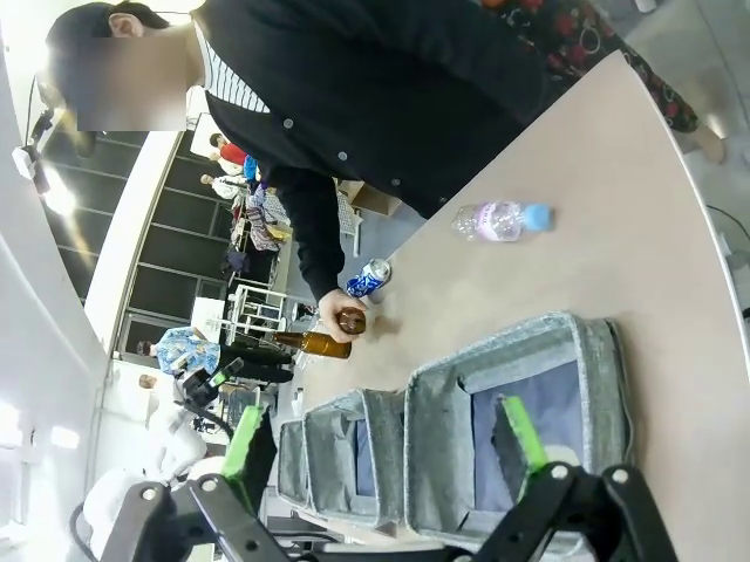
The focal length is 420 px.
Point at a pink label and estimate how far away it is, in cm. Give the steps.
Pixel: (485, 211)
Edge pixels: (485, 205), (488, 239)
Size in the image = sqrt((488 - 485)**2 + (239 - 205)**2) = 34 px
Real size ~ 4.6 cm
Depth = focal length * real size / size in the image = 420 * 4.6 / 34 = 56.8 cm
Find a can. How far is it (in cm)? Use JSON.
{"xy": [373, 275], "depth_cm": 87.5}
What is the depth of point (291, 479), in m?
1.093
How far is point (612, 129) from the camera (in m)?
0.409
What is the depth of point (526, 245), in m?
0.522
